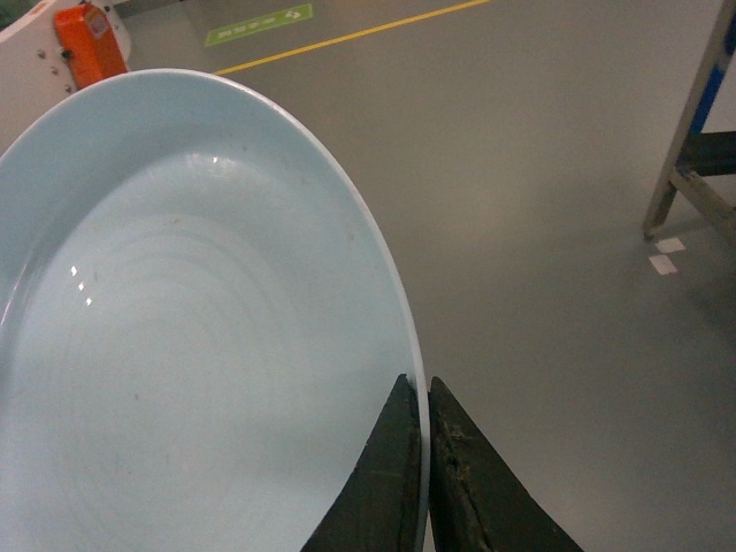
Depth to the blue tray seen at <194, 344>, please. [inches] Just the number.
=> 5
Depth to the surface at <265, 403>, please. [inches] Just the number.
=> 5
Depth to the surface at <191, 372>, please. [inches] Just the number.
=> 5
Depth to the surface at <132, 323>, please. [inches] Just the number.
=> 6
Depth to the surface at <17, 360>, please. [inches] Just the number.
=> 6
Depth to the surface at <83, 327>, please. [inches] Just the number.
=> 6
